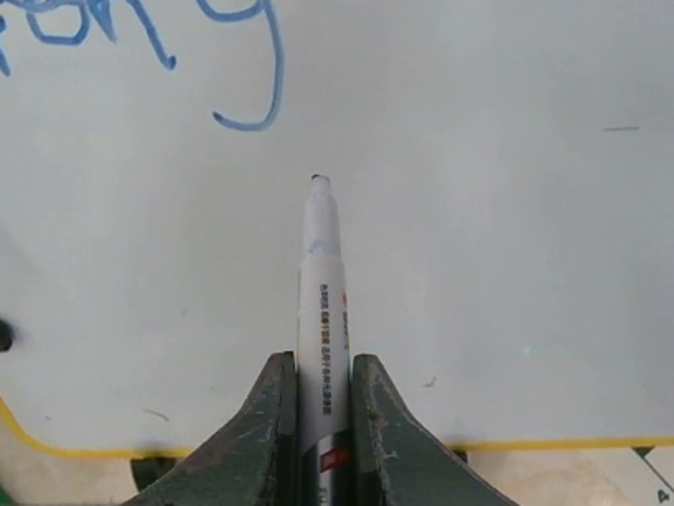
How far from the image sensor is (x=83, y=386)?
1.089 feet

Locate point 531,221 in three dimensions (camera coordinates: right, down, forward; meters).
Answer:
(0.070, -0.011, 0.257)

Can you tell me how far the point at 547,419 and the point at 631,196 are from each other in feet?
0.404

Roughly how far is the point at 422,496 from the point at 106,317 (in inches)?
9.92

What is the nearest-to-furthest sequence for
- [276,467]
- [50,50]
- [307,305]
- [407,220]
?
[276,467]
[307,305]
[50,50]
[407,220]

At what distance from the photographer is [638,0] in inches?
8.16

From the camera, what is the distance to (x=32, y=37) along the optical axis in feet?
0.749

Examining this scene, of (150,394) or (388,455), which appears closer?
(388,455)

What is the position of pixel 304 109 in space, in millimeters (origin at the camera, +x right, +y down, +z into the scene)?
(-11, -47, 237)

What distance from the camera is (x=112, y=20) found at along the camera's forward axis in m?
0.223

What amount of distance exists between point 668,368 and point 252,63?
0.691 feet

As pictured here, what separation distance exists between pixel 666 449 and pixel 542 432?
0.220 feet

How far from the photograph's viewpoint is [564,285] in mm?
274

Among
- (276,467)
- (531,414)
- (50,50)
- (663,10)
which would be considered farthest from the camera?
(531,414)

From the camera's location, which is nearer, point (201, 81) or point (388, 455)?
point (388, 455)

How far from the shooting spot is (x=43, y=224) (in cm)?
27.4

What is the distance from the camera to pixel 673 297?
10.75 inches

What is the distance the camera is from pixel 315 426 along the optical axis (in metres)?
0.097

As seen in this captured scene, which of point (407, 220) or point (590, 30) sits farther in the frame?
point (407, 220)

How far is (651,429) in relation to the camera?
12.71 inches

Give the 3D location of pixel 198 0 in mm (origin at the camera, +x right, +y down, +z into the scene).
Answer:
(-42, -76, 217)

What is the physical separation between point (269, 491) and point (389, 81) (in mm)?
173

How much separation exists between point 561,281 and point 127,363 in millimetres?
190
